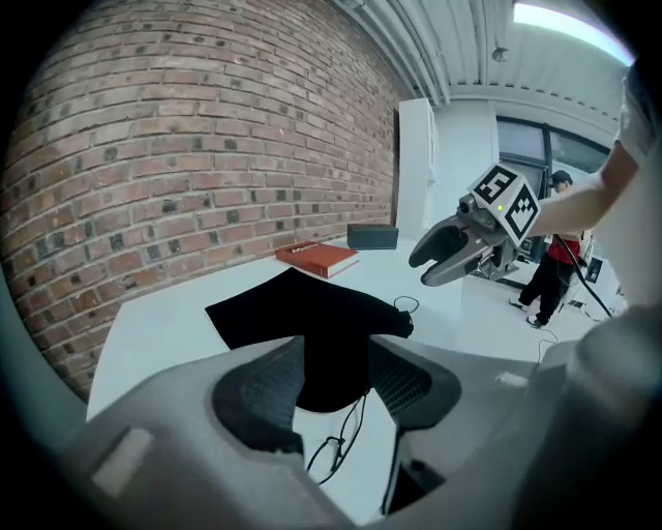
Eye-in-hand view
What is the depth value of the spot at [243, 285]?
a: 37.3 cm b: 8.2 cm c: 79.6 cm d: 17.5 cm
a
the spot at [471, 314] vs the spot at [364, 196], which is further away
a: the spot at [364, 196] b: the spot at [471, 314]
b
The spot at [381, 364] is it farther from camera than the spot at [232, 192]?
a: No b: Yes
a
